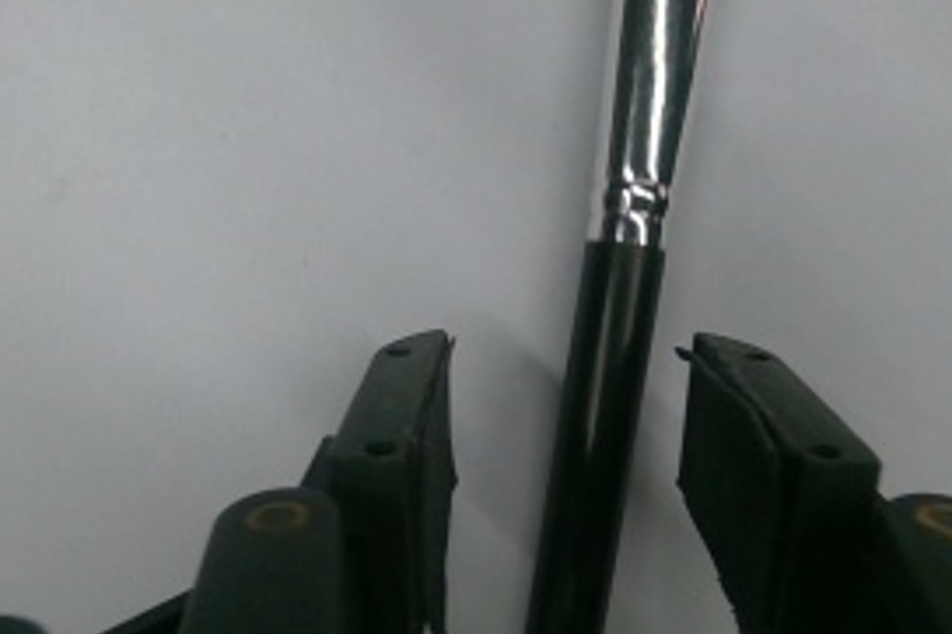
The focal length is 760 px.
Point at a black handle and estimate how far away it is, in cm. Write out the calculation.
Location: (603, 467)
Edges: (550, 486), (622, 498)
Apparent size = sqrt((622 - 550)^2 + (498 - 486)^2) = 73 px
True size ≈ 1.1 cm
Depth = focal length * true size / apparent size = 760 * 1.1 / 73 = 11.5 cm
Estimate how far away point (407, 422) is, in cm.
7.6
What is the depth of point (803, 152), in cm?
12.1
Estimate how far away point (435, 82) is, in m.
0.119
